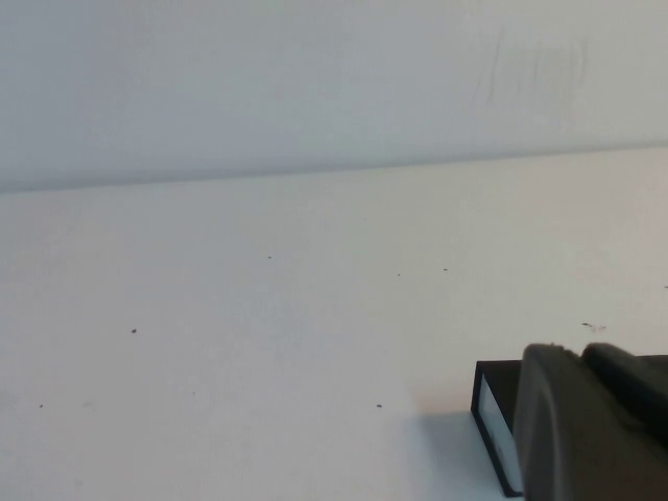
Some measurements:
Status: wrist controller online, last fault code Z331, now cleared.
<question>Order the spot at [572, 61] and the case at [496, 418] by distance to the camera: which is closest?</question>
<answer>I'd say the case at [496, 418].</answer>
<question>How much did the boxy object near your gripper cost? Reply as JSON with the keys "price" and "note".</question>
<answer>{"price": null, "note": "The photo doesn't show what it cost, so I can't tell."}</answer>
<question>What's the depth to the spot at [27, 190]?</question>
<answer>Looks like 27.8 inches.</answer>
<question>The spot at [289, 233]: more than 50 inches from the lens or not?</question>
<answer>No</answer>
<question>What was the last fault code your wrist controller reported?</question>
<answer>The last fault code was Z331.</answer>
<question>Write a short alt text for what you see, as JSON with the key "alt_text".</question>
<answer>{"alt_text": "A robot gripper's dark fingers over a black, box-like object on a pale, speckled surface, with a plain wall behind"}</answer>
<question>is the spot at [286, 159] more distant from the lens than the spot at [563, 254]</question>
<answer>Yes</answer>
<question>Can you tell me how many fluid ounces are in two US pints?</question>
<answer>32 US fluid ounces</answer>
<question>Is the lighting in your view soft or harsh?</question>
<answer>Soft and fairly even</answer>
